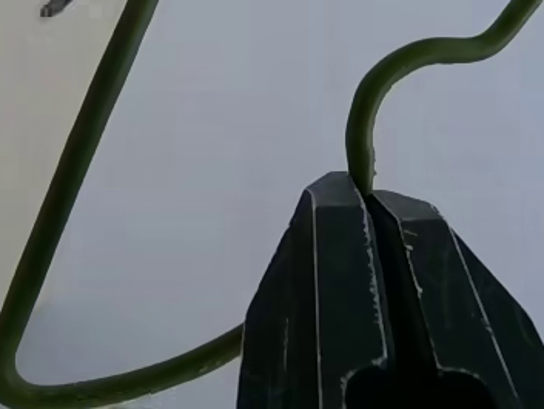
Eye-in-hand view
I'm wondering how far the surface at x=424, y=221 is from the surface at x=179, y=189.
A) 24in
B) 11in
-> A
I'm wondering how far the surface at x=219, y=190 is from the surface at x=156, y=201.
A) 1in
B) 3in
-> B
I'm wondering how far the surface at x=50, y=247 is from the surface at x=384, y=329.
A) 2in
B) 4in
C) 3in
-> A
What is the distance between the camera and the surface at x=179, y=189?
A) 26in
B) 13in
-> A
